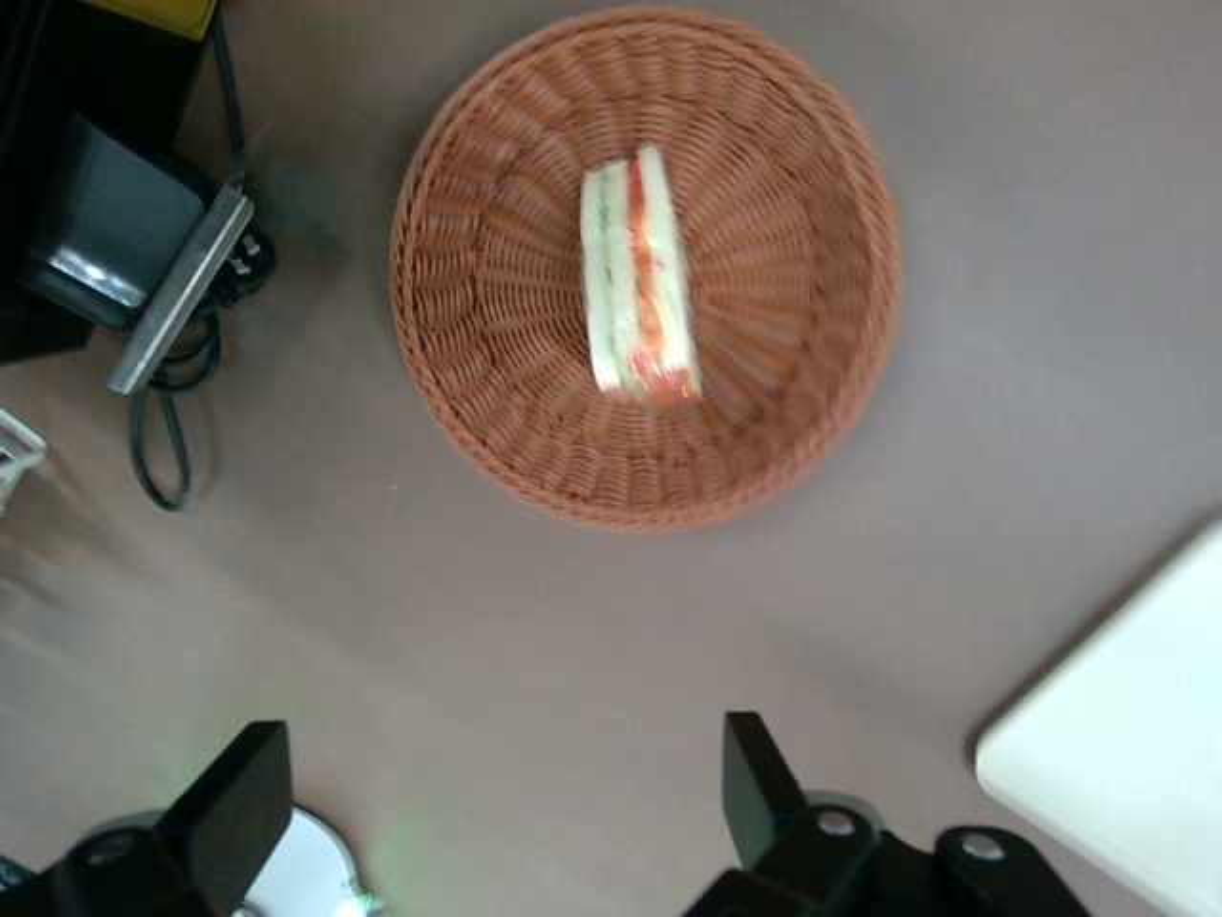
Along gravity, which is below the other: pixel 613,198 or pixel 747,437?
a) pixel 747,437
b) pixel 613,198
a)

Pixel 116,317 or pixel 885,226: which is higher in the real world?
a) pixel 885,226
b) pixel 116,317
b)

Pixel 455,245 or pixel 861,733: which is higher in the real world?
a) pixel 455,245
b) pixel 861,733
a)

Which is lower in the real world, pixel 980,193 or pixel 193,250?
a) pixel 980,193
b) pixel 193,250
a)

